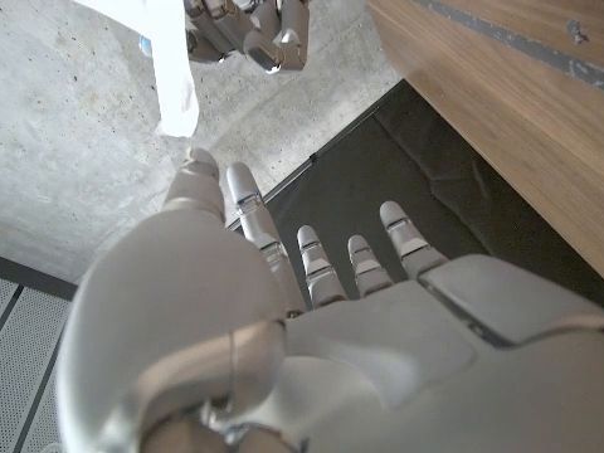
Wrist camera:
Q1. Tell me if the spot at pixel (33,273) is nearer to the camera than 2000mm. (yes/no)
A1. yes

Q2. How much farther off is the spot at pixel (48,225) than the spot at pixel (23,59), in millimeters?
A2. 293mm

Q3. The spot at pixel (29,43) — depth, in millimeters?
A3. 666mm

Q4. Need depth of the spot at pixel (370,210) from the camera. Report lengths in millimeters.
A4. 664mm

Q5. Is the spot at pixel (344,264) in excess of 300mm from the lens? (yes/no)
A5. yes

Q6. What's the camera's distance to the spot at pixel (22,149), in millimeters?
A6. 804mm

